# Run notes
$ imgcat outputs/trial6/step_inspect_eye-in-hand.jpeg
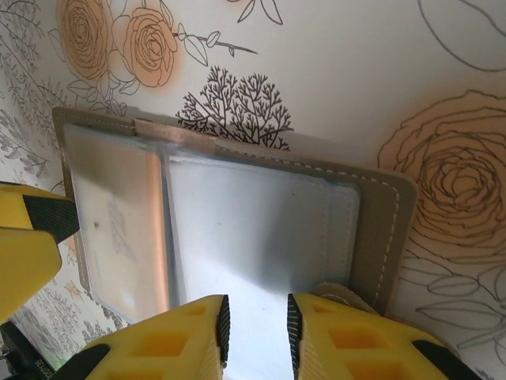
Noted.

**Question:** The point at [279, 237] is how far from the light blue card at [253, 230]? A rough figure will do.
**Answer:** 1 cm

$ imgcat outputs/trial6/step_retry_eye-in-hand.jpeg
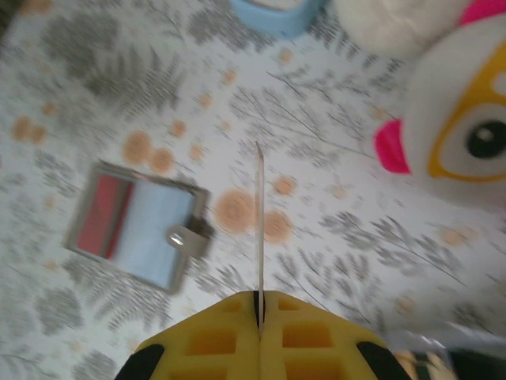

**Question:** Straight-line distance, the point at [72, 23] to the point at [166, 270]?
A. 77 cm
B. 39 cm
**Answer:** B. 39 cm

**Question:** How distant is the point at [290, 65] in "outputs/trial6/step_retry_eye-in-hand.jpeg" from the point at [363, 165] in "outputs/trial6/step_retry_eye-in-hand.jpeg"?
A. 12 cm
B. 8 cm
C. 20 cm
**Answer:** A. 12 cm

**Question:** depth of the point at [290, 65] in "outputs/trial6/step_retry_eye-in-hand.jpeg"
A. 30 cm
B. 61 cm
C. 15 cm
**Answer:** A. 30 cm

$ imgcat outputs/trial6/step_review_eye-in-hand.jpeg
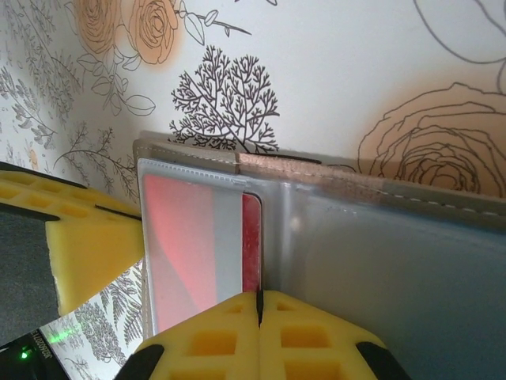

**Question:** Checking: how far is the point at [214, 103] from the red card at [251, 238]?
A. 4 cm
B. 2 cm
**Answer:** A. 4 cm

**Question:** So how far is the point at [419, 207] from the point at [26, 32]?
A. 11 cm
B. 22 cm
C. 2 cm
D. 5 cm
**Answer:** B. 22 cm

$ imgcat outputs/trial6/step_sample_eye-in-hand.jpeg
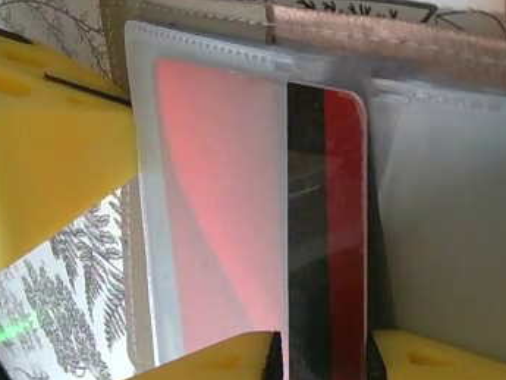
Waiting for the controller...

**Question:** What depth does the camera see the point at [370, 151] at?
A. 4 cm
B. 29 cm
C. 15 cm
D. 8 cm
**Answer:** D. 8 cm

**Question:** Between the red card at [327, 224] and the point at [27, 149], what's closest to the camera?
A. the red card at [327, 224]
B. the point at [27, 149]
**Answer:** A. the red card at [327, 224]

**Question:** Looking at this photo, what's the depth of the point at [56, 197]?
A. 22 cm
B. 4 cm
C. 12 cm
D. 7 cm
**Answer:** C. 12 cm

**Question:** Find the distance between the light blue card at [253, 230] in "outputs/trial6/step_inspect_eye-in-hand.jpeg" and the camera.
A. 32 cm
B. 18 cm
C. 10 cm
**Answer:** C. 10 cm

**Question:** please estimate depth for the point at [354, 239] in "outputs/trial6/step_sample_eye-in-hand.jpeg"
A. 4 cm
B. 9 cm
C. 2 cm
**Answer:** B. 9 cm

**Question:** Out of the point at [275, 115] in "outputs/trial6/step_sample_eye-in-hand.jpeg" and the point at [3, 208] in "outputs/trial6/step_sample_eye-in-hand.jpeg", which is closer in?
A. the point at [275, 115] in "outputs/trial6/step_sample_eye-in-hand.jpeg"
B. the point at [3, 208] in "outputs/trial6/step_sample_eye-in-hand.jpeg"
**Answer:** A. the point at [275, 115] in "outputs/trial6/step_sample_eye-in-hand.jpeg"

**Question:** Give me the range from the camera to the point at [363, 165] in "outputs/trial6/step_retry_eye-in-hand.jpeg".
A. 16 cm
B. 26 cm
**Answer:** B. 26 cm

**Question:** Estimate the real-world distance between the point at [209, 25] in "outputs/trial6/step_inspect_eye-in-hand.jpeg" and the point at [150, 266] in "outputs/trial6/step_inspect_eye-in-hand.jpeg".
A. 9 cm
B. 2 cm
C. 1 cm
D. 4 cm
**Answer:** A. 9 cm

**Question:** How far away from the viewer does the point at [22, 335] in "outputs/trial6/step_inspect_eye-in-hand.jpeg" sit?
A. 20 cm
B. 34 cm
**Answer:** B. 34 cm

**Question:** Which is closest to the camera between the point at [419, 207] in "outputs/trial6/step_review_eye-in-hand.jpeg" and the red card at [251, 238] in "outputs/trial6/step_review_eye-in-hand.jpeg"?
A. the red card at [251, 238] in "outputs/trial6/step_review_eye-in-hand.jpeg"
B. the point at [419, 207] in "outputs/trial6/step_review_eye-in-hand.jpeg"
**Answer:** B. the point at [419, 207] in "outputs/trial6/step_review_eye-in-hand.jpeg"

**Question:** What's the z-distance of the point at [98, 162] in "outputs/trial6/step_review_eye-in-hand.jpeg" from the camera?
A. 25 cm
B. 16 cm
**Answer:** B. 16 cm

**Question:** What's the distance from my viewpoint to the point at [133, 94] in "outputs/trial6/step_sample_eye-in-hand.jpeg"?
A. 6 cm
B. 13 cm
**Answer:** B. 13 cm

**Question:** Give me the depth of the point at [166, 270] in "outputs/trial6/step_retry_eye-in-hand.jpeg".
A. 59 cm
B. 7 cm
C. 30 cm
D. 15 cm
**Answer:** C. 30 cm

